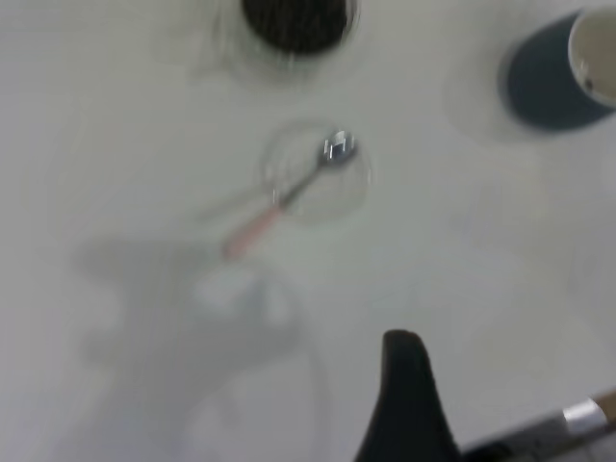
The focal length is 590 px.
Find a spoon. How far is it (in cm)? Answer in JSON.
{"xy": [339, 149], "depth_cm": 48.8}
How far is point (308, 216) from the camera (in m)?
0.482
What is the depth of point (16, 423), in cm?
43.7
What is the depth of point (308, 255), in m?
0.481
